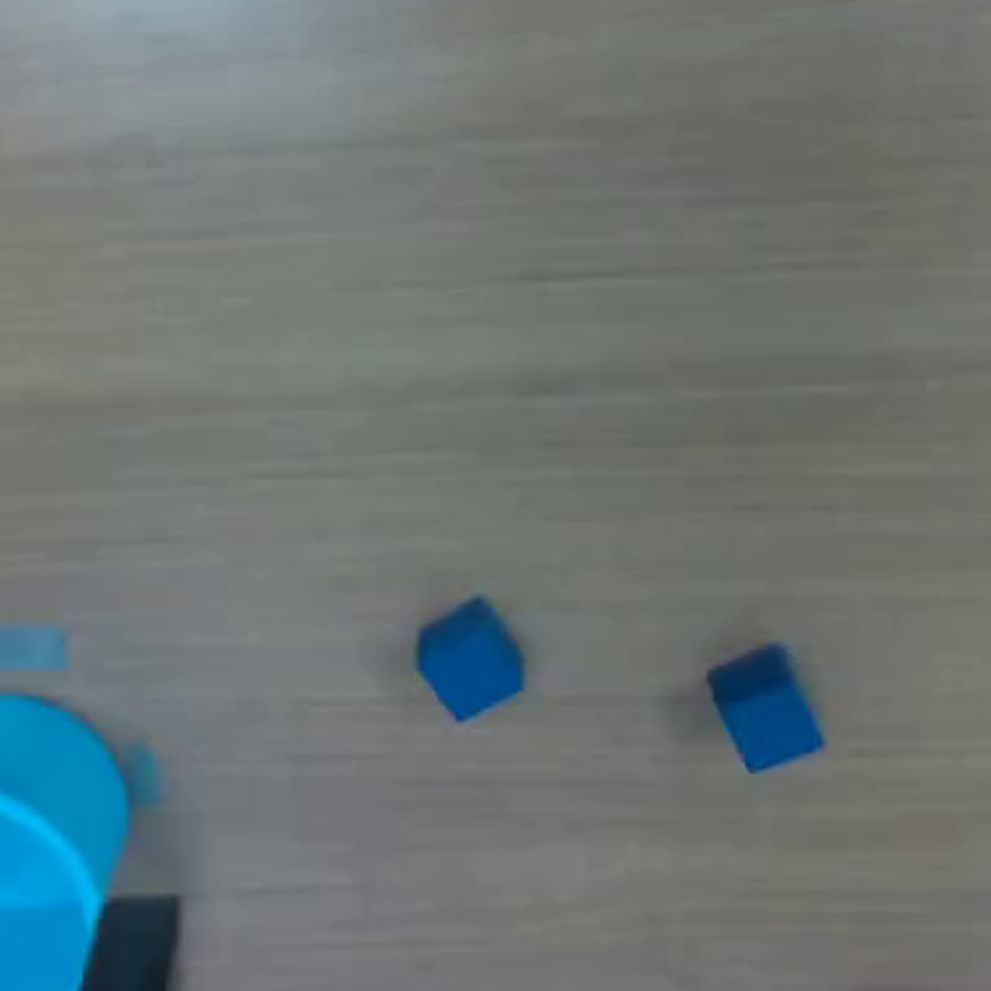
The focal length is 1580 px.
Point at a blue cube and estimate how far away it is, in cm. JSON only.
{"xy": [469, 653], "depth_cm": 49.6}
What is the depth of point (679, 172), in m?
0.471
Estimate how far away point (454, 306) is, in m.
0.490
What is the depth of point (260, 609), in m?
0.527
